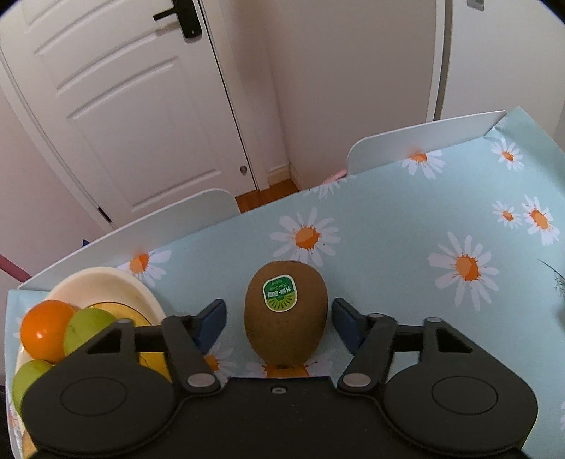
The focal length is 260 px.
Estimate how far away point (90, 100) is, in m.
0.68
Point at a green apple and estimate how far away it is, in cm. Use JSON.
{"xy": [87, 322], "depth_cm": 12.8}
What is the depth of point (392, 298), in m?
0.16
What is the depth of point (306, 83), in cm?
64.5
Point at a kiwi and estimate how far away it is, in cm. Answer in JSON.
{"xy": [285, 314], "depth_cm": 13.4}
